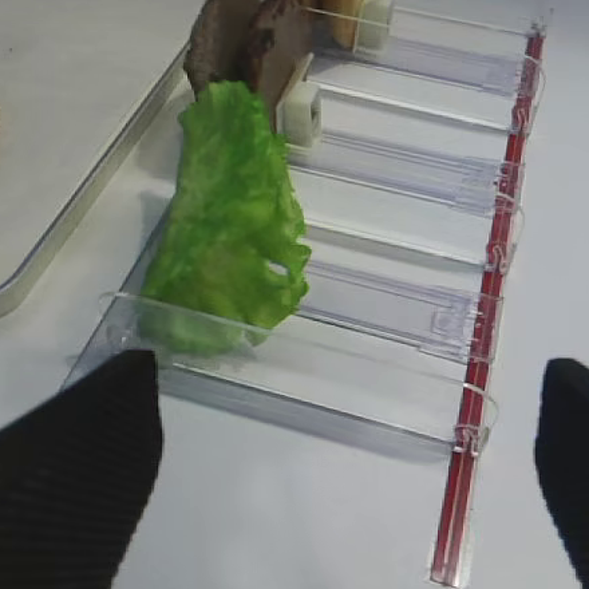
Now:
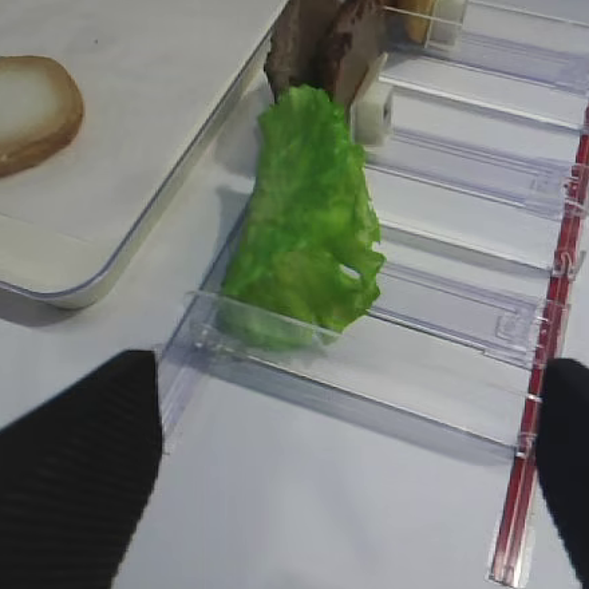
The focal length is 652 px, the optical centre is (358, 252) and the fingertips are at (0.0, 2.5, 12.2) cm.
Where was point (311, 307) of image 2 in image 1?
[237, 306]
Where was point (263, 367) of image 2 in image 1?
[189, 374]
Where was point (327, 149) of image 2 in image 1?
[246, 140]
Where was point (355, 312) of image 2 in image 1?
[283, 309]
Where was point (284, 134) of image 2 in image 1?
[204, 130]
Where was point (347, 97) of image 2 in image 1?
[272, 95]
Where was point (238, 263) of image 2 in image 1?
[158, 263]
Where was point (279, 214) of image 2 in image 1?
[199, 210]
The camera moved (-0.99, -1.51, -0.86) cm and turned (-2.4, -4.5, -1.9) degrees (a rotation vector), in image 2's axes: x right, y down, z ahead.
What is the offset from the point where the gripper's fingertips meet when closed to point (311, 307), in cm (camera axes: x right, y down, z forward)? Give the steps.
Match in image 1: (237, 306)
Lens distortion: small
With the camera's turn undone = (237, 306) rotated by (2.4, 4.5, 1.9) degrees = (288, 275)
Parallax in y = 275 - 307 = -32 px
Pixels from centre = 275 - 252 = 23 px
Depth = (focal length * move down - pixels from centre * move ahead) / parallax = (652 * (-1.51) - 23 * (-0.86)) / (-32) = (-984.52 - (-19.78)) / (-32) = -964.74 / (-32) = 30.1 cm
Right of the camera = (x - centre x) * depth / focal length = (311 - 358) * 30.1 / 652 = -2.2 cm
Down from the camera = (y - centre y) * depth / focal length = (307 - 252) * 30.1 / 652 = 2.5 cm
Offset = (right, down, depth) - fingertips = (-2.2, 2.5, 30.1) - (0.0, 2.5, 12.2) = (-2.2, 0.0, 17.9) cm
Would the fingertips close on that exact spot? no
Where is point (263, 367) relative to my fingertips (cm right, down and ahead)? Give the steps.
Match in image 1: (189, 374)
Lens distortion: small
With the camera's turn undone = (189, 374) rotated by (2.4, 4.5, 1.9) degrees = (240, 339)
Parallax in y = 339 - 367 = -28 px
Pixels from centre = 339 - 252 = 87 px
Depth = (focal length * move down - pixels from centre * move ahead) / parallax = (652 * (-1.51) - 87 * (-0.86)) / (-28) = (-984.52 - (-74.82)) / (-28) = -909.7 / (-28) = 32.5 cm
Right of the camera = (x - centre x) * depth / focal length = (263 - 358) * 32.5 / 652 = -4.7 cm
Down from the camera = (y - centre y) * depth / focal length = (367 - 252) * 32.5 / 652 = 5.7 cm
Offset = (right, down, depth) - fingertips = (-4.7, 5.7, 32.5) - (0.0, 2.5, 12.2) = (-4.7, 3.2, 20.3) cm
Would the fingertips close on that exact spot? no
